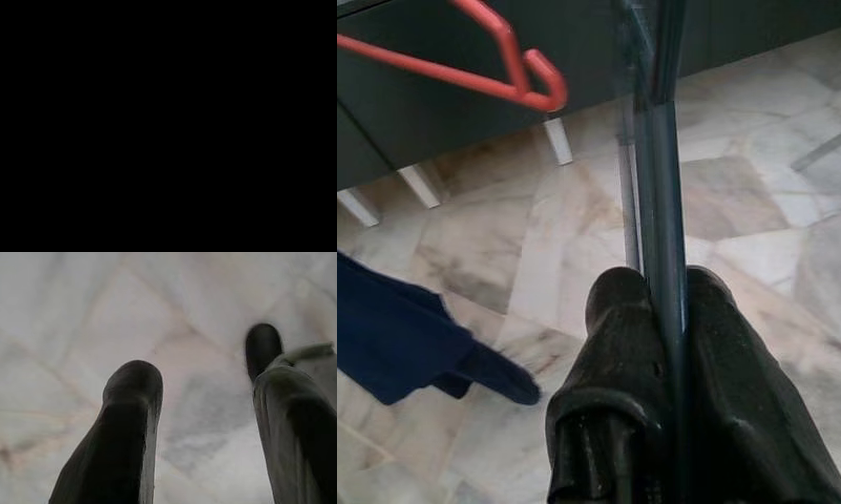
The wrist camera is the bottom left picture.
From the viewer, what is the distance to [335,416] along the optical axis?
0.072m

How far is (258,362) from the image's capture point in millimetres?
595

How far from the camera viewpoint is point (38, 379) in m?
0.686

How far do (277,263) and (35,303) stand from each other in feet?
1.499

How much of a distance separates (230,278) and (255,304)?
66 mm

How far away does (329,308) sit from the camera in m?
0.590

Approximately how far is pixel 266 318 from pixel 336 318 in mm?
126

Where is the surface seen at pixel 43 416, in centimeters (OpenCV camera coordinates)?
(-25.3, 7.8, 70.4)

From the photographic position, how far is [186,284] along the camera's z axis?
61.0 centimetres

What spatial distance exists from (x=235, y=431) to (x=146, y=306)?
29.2 cm

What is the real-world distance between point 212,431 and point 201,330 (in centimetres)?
19.5

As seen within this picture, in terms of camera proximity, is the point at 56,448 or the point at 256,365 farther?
the point at 56,448

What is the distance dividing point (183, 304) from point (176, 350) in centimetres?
8.7

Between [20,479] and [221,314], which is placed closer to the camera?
[221,314]

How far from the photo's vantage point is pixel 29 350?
67.4 cm

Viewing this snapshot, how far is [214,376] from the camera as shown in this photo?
63.3cm

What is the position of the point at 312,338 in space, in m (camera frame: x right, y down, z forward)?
(0.264, -0.073, 0.603)

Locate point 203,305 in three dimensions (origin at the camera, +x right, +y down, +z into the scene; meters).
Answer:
(0.065, -0.132, 0.613)

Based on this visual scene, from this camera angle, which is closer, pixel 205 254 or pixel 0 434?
pixel 205 254

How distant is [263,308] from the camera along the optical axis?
60.1 centimetres

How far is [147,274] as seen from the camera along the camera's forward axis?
61.5cm
